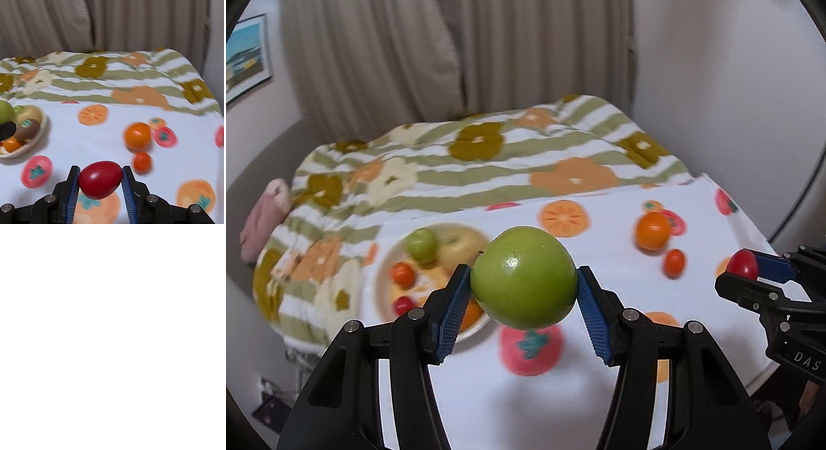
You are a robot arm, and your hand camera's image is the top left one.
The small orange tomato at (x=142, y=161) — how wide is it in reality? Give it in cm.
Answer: 3.8 centimeters
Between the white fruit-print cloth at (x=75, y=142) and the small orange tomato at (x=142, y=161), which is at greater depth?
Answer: the white fruit-print cloth
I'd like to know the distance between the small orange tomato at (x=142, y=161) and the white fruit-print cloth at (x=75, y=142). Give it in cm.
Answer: 16.2 centimeters
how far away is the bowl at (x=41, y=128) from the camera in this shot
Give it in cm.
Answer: 34.0 centimeters
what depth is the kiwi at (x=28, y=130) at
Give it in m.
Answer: 0.295 meters
